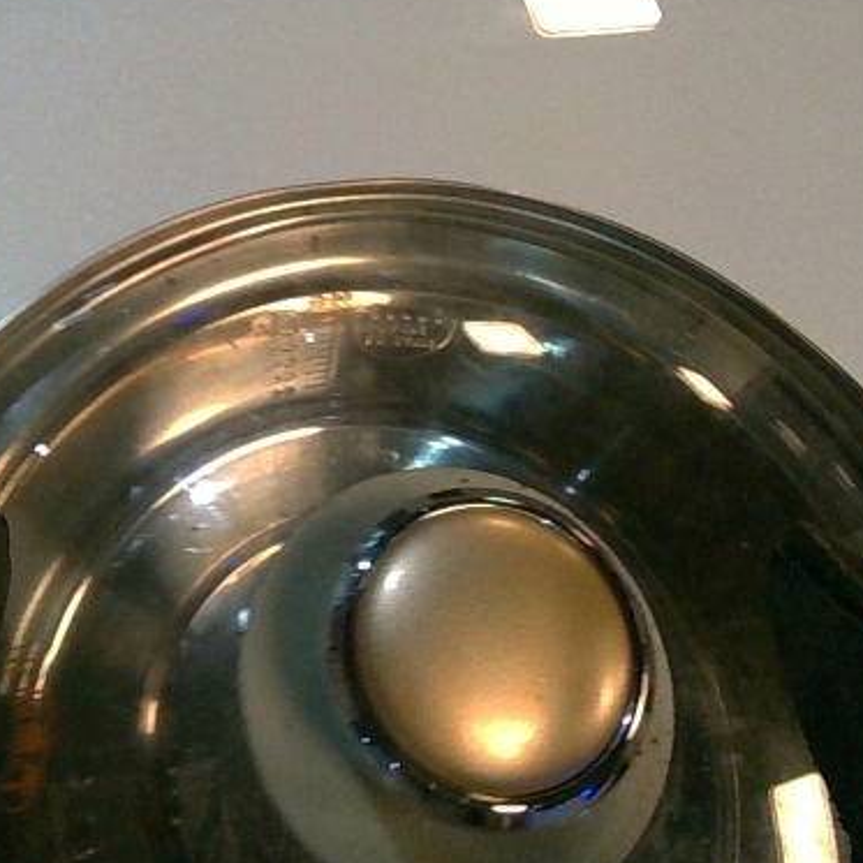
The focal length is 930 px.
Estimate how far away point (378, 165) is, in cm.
43.6
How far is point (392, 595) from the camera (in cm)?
13.0
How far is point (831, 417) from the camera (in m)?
0.227
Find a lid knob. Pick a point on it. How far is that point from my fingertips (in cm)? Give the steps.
Where the fingertips would meet: at (383, 545), depth: about 10.2 cm
Lid knob: at (493, 648), depth: about 12.6 cm
Forward = object depth - fingertip depth = 12.6 - 10.2 = 2.4 cm
Right of the fingertips: about 1.7 cm
Down from the fingertips: about 1.9 cm
Distance = sqrt(forward^2 + right^2 + down^2) = sqrt(2.4^2 + 1.7^2 + 1.9^2) = 3.5 cm
